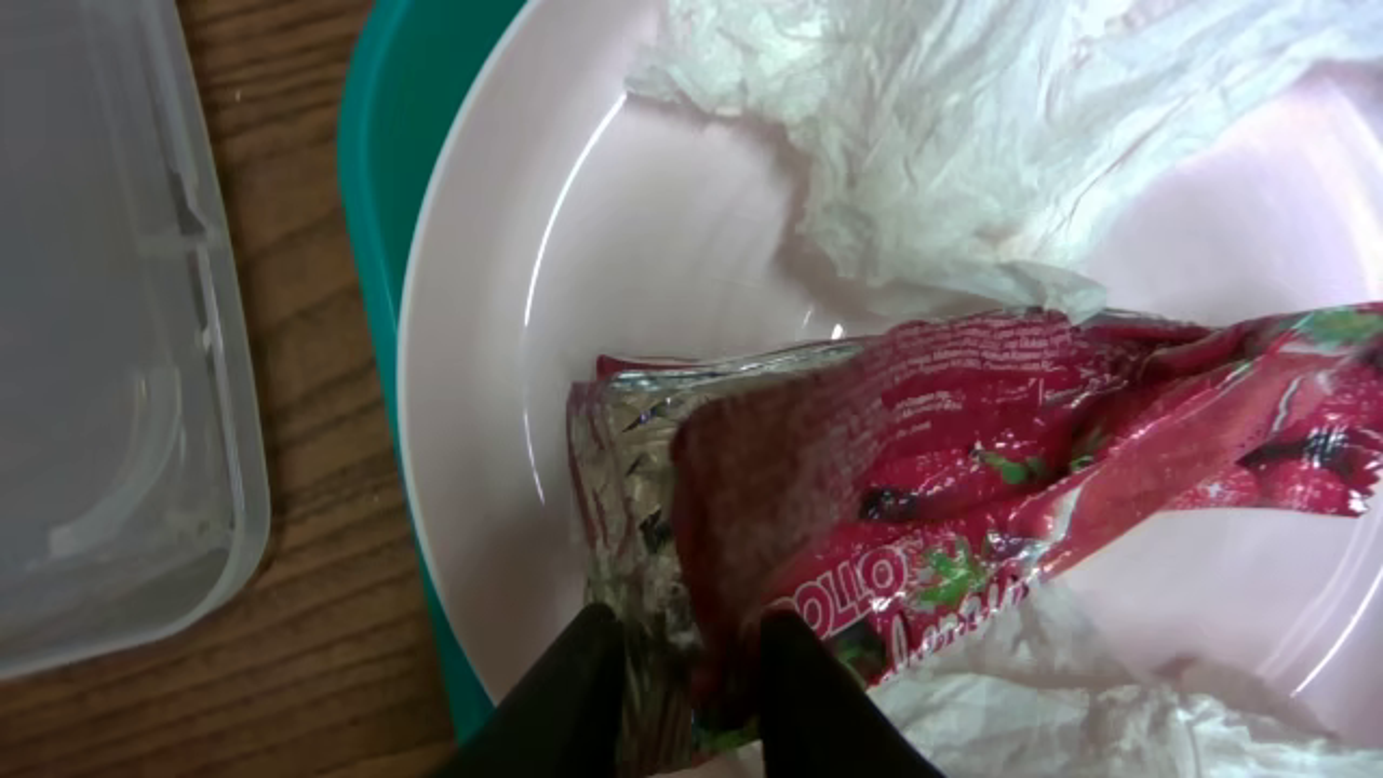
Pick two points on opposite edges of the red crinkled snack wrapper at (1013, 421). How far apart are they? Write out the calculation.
Real size ≈ 3.8 cm
Edge pixels: (977, 315), (1064, 566)
Size in the image = √((1064 − 977)² + (566 − 315)²) = 266 px
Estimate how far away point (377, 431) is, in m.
0.14
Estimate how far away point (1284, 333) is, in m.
0.10
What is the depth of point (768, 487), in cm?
8.8
